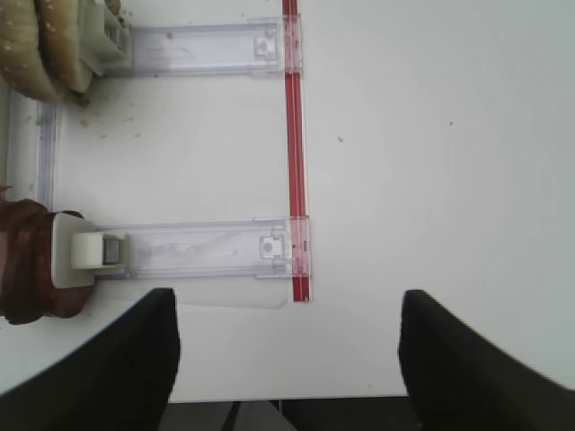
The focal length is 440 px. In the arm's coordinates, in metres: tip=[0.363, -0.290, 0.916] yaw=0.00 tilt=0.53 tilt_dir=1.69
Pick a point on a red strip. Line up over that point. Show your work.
Red strip: pixel (293, 143)
Going straight down, the gripper lands at: (305, 291)
Error right in the picture ≈ -0.008 m
Error up in the picture ≈ 0.097 m
Picture right, in the arm's axes = (cos(yaw), sin(yaw)) = (cos(0.00), sin(0.00)) = (1.000, 0.000)
Picture up, in the arm's axes = (-sin(yaw), cos(yaw)) = (0.000, 1.000)
Move = error right × picture right + error up × picture up = -0.008 × (1.000, 0.000) + 0.097 × (0.000, 1.000) = (-0.008, 0.097) m
New position = tip + move = (0.363, -0.290) + (-0.008, 0.097) = (0.355, -0.193) m
Distance to move = √((-0.008)² + 0.097²) = 0.097 m
Lined up to begin with (within 0.02 m)? 0.097 ≥ 0.02, so no
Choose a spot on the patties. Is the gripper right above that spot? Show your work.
Patties: pixel (28, 261)
Going straight down, the gripper lands at: (305, 291)
Error right in the picture ≈ -0.140 m
Error up in the picture ≈ 0.017 m
Picture right, in the arm's axes = (cos(yaw), sin(yaw)) = (cos(0.00), sin(0.00)) = (1.000, 0.000)
Picture up, in the arm's axes = (-sin(yaw), cos(yaw)) = (0.000, 1.000)
Move = error right × picture right + error up × picture up = -0.140 × (1.000, 0.000) + 0.017 × (0.000, 1.000) = (-0.140, 0.017) m
New position = tip + move = (0.363, -0.290) + (-0.140, 0.017) = (0.223, -0.273) m
Distance to move = √((-0.140)² + 0.017²) = 0.141 m
Lined up (within 0.02 m)? 0.141 ≥ 0.02, so no
